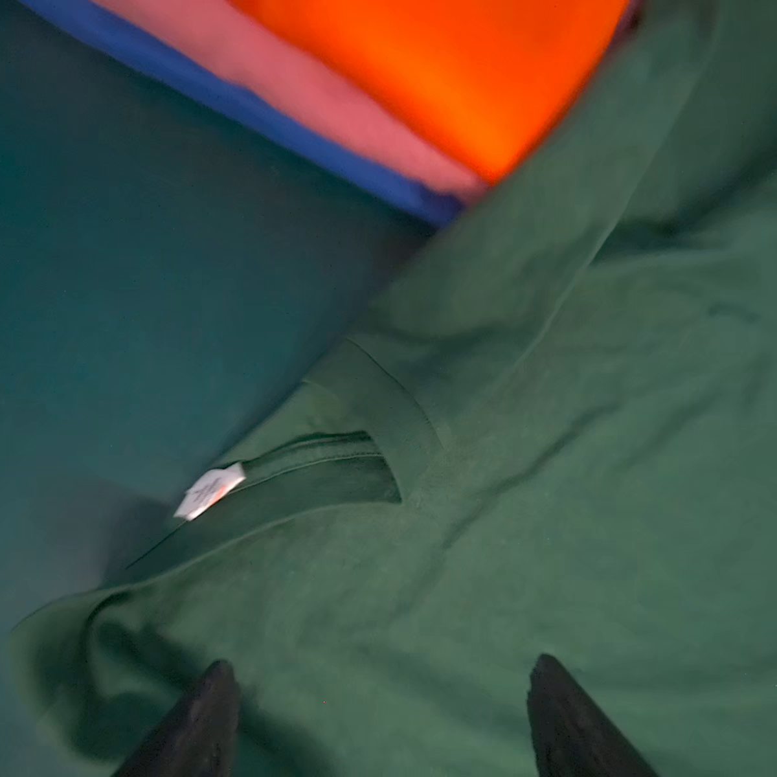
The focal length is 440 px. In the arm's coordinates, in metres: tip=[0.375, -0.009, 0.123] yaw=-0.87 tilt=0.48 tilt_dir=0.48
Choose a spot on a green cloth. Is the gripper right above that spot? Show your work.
Green cloth: pixel (645, 446)
Going straight down, the gripper lands at: (350, 528)
Offset right in the image ≈ 0.151 m
Offset up in the image ≈ 0.035 m
Image right, in the arm's axes = (cos(yaw), sin(yaw)) = (cos(-0.87), sin(-0.87)) = (0.645, -0.764)
Image up, in the arm's axes = (-sin(yaw), cos(yaw)) = (0.764, 0.645)
Move = offset right × image right + offset up × image up = 0.151 × (0.645, -0.764) + 0.035 × (0.764, 0.645) = (0.124, -0.093) m
New position = tip + move = (0.375, -0.009) + (0.124, -0.093) = (0.499, -0.102) m
Distance to move = √(0.124² + (-0.093)²) = 0.155 m
Lined up (within 0.02 m)? 0.155 ≥ 0.02, so no
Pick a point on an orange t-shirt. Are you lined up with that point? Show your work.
Orange t-shirt: pixel (476, 68)
Going straight down, the gripper lands at: (350, 528)
Offset right in the image ≈ 0.041 m
Offset up in the image ≈ 0.164 m
Image right, in the arm's axes = (cos(yaw), sin(yaw)) = (cos(-0.87), sin(-0.87)) = (0.645, -0.764)
Image up, in the arm's axes = (-sin(yaw), cos(yaw)) = (0.764, 0.645)
Move = offset right × image right + offset up × image up = 0.041 × (0.645, -0.764) + 0.164 × (0.764, 0.645) = (0.152, 0.074) m
New position = tip + move = (0.375, -0.009) + (0.152, 0.074) = (0.527, 0.065) m
Distance to move = √(0.152² + 0.074²) = 0.169 m
Lined up (within 0.02 m)? 0.169 ≥ 0.02, so no
